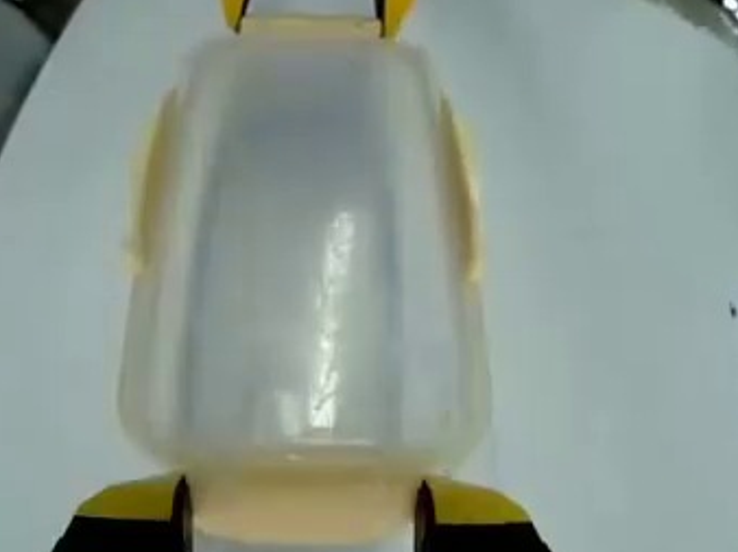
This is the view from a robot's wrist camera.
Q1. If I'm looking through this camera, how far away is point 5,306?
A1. 8.2 inches.

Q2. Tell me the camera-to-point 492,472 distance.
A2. 8.9 inches.

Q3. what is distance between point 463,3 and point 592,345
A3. 13.2 inches.

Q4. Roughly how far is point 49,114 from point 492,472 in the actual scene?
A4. 14.8 inches.

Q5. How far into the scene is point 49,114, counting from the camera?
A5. 10.4 inches.

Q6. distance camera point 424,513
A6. 3.7 inches.

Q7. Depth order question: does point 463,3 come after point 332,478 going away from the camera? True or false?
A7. True.

